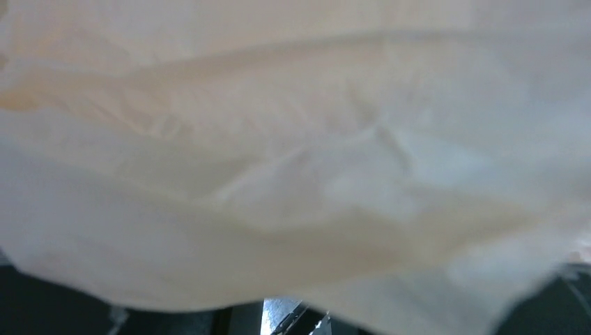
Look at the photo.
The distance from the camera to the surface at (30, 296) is 0.032 metres.
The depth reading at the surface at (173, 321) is 0.042 metres.
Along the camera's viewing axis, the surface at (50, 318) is 0.030 metres out.
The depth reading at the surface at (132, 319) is 0.032 metres.
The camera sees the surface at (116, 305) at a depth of 0.032 metres.
